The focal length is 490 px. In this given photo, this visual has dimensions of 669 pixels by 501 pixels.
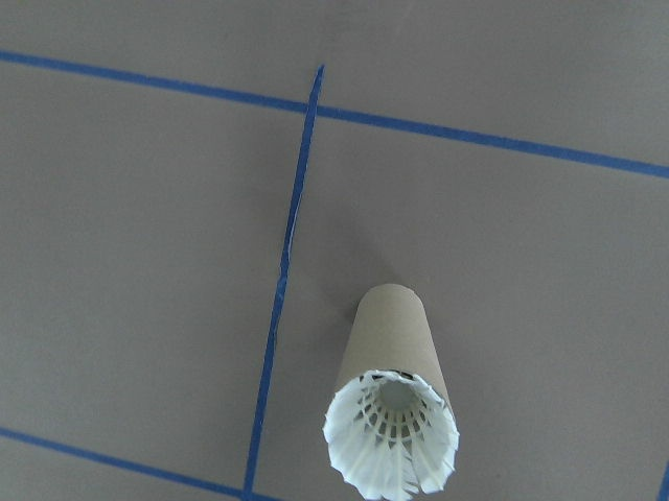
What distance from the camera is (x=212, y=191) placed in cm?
48.2

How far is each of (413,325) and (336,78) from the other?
0.242m

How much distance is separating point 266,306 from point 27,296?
0.262 metres

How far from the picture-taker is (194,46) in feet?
1.525

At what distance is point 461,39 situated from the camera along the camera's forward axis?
1.419 ft

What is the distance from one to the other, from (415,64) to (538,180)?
0.152 m

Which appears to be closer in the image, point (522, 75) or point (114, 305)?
point (522, 75)

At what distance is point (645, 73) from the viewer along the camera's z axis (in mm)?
417

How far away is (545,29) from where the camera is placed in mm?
422

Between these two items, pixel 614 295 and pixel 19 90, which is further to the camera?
pixel 19 90

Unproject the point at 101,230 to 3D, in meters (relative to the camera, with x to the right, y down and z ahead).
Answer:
(-0.237, -0.030, 0.503)

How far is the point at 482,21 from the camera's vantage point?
1.404ft

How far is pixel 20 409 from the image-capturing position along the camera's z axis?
544mm

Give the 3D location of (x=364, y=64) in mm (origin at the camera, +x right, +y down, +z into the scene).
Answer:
(28, -178, 446)

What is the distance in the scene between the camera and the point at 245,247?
48.5 cm

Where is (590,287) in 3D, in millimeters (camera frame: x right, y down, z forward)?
(233, 25, 446)

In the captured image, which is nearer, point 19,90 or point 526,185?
point 526,185

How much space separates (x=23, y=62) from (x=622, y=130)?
0.571 meters

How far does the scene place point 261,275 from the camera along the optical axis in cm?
48.7

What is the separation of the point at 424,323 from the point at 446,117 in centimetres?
18.9

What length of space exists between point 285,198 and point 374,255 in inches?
3.97
